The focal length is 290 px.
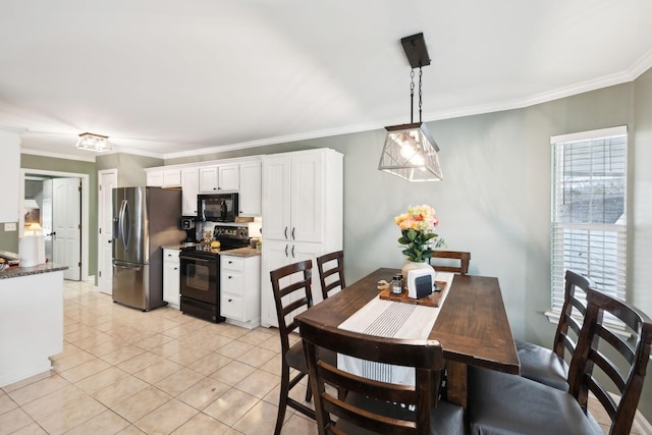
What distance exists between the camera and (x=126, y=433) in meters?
1.91

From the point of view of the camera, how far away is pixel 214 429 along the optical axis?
1.96 metres

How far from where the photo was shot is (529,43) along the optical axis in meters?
1.78

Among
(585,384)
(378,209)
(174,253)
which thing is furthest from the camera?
(174,253)

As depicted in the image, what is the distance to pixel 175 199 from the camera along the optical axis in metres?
4.53

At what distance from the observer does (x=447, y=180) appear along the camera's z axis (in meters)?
2.95

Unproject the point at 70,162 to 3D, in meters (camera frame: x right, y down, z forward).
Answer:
(-4.53, -0.98, 5.20)

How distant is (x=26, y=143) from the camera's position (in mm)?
4340

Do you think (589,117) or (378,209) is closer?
(589,117)

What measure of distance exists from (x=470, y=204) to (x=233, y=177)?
2.96 metres

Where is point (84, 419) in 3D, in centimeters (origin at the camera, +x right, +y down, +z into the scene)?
(-168, 140, 204)

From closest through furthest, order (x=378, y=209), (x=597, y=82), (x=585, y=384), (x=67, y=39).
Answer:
(x=585, y=384), (x=67, y=39), (x=597, y=82), (x=378, y=209)

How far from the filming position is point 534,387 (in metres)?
1.44

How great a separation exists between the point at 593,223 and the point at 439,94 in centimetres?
160

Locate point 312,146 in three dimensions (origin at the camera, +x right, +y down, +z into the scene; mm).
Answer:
(-178, -921, 3785)

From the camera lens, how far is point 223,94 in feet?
8.46

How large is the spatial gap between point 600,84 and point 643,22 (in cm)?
76

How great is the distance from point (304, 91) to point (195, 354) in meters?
2.75

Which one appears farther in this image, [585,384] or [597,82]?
[597,82]

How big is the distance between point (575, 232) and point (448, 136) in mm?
1364

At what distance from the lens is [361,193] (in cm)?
343

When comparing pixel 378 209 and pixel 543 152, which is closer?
pixel 543 152

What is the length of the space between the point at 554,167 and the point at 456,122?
93 centimetres
